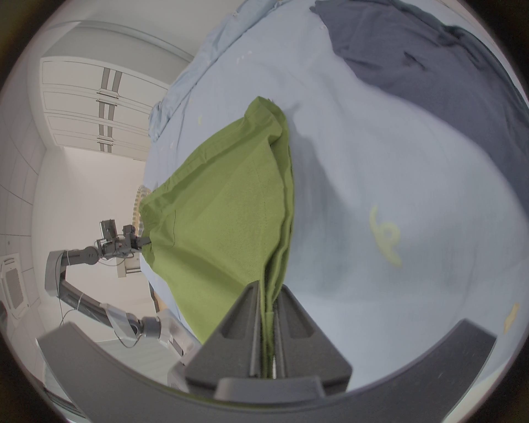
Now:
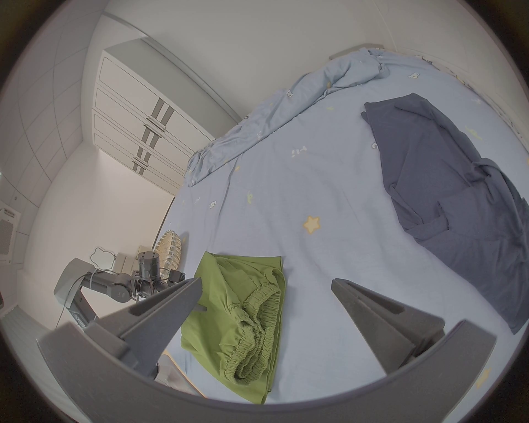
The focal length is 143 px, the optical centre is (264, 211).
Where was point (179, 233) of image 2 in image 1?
[151, 187]
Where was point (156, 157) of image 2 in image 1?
[118, 128]
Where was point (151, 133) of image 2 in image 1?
[106, 105]
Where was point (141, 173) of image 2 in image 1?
[110, 151]
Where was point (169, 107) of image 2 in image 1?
[117, 72]
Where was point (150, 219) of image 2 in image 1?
[133, 194]
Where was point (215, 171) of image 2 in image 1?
[173, 114]
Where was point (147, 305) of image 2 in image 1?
on the gripper
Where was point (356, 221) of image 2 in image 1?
[302, 89]
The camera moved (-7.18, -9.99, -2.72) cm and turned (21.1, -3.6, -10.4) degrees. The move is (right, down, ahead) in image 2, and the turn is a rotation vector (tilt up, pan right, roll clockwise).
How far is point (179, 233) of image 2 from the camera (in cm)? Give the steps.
Same point in image 1: (151, 187)
Lens distortion: too large to triangulate
Depth ≈ 70.1 cm
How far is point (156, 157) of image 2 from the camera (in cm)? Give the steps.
Same point in image 1: (118, 128)
Lens distortion: too large to triangulate
Depth ≈ 147.7 cm
